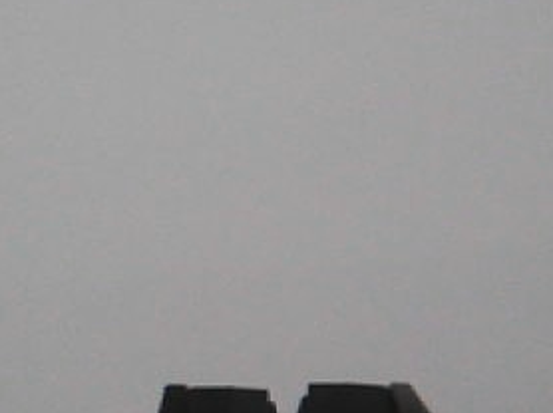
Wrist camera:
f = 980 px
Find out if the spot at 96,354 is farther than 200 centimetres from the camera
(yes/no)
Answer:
No
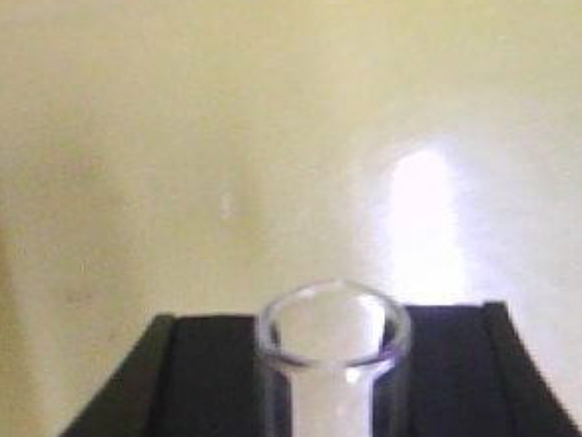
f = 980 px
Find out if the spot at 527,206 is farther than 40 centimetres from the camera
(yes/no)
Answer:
No
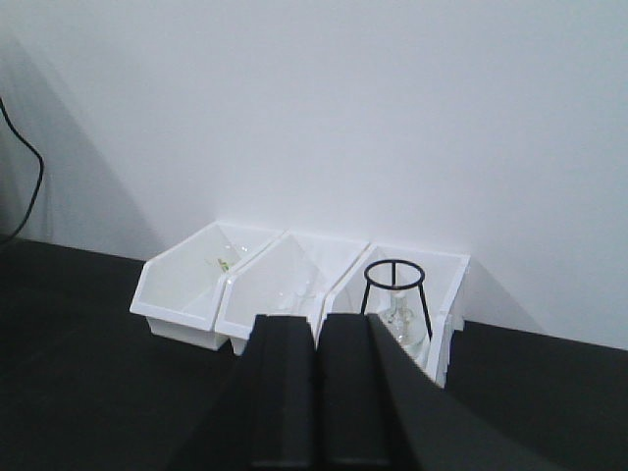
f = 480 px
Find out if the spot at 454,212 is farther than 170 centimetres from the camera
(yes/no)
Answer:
No
